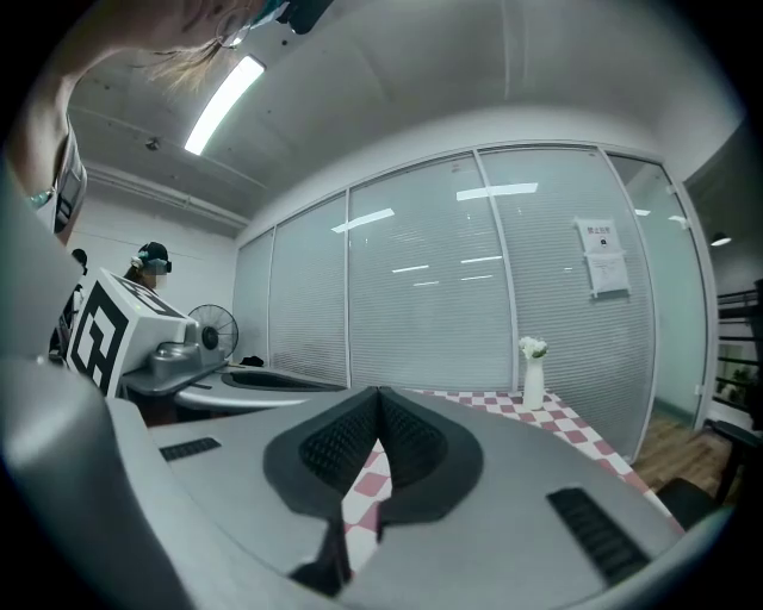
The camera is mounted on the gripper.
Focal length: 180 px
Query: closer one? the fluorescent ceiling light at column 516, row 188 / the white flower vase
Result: the white flower vase
